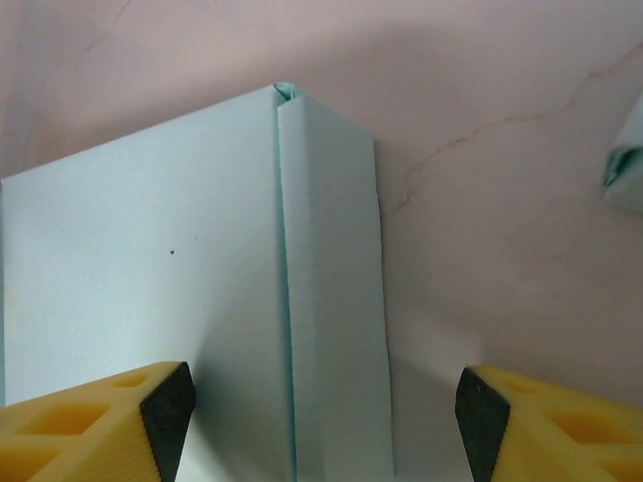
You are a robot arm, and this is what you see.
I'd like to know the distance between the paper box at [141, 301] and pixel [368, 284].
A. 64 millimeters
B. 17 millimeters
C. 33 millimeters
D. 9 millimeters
A.
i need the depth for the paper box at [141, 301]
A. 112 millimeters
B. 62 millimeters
A.
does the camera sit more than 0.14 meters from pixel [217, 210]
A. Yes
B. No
B.
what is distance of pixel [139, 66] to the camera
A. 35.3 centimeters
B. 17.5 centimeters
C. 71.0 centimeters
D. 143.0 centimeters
B.
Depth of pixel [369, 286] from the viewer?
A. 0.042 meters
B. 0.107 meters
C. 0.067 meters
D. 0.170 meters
B.
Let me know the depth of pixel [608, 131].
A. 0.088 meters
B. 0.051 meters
A.
